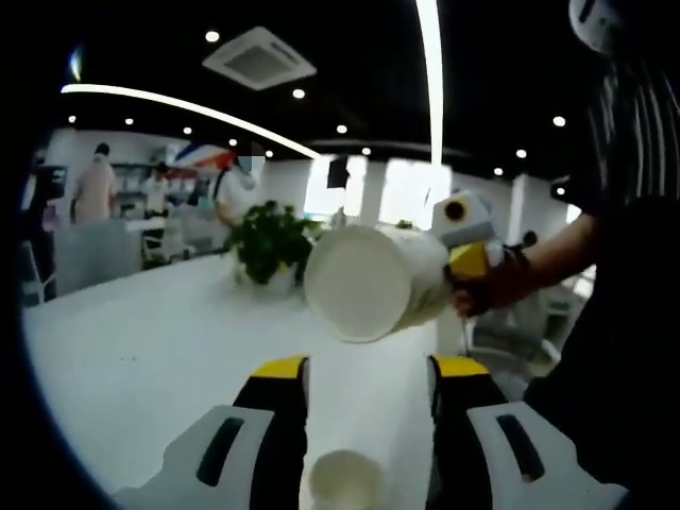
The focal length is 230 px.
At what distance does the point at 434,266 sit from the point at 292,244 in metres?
0.640

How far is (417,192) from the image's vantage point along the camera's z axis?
503.1 cm

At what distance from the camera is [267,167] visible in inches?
214.80

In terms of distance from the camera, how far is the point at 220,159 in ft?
14.090

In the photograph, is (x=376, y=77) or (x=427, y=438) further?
(x=376, y=77)

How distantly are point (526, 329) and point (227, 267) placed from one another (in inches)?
64.35

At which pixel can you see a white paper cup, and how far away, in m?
[372, 281], 0.093 m

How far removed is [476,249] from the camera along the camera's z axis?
0.498 ft

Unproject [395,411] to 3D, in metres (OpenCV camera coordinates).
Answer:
(0.057, 0.268, 0.338)

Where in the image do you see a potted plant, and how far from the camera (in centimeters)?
(271, 242), 63.5 centimeters

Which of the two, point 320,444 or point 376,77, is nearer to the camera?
point 320,444

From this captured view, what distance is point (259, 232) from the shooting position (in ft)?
2.083

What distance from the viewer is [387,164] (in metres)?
5.118

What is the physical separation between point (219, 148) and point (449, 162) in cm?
563.5

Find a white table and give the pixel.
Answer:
(150, 340)

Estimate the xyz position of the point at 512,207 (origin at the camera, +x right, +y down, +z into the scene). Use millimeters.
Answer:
(3531, -1283, 4446)

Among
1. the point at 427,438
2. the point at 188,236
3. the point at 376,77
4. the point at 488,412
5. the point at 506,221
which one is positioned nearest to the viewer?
the point at 488,412

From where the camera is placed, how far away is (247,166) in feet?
4.389

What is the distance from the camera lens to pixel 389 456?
24.1 cm

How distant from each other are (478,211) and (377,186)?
17.361ft
